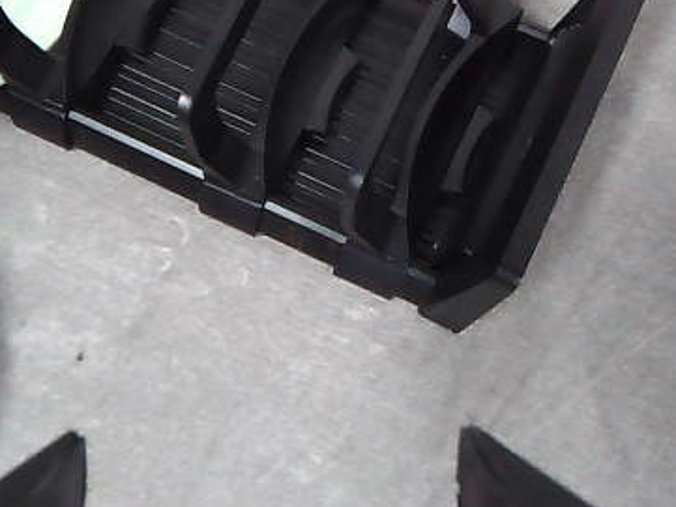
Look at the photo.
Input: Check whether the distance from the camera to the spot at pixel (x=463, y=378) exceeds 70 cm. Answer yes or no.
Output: no
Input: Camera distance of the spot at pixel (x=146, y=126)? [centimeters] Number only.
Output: 31.1
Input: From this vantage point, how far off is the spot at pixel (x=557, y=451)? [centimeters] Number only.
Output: 29.9
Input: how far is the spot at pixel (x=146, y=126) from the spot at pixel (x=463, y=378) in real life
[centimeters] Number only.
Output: 14.8
